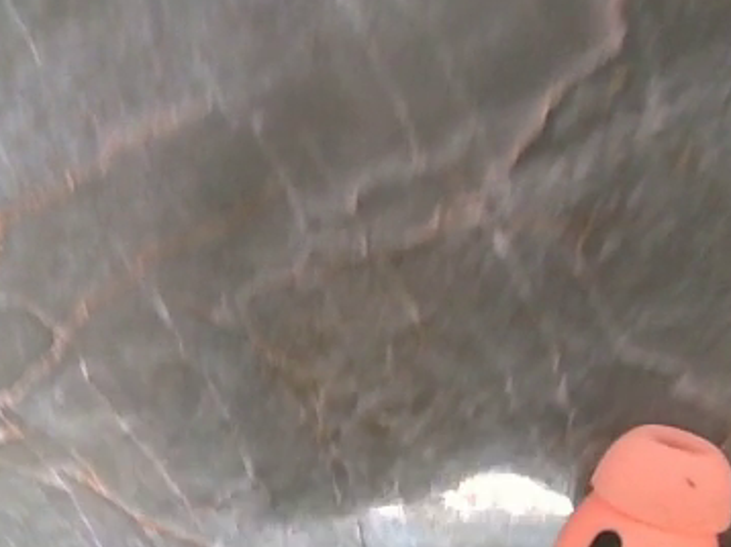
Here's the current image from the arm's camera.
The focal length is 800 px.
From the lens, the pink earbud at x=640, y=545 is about 0.076 m away.
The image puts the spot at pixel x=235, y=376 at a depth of 0.097 m.
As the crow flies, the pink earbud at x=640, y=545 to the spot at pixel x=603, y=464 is 0.010 m.
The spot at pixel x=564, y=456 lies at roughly 0.086 m from the camera.
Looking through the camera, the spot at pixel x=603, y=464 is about 0.083 m away.
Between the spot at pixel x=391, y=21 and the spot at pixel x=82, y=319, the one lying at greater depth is the spot at pixel x=82, y=319.
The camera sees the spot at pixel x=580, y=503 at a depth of 0.087 m.
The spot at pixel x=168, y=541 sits 0.110 m from the camera.
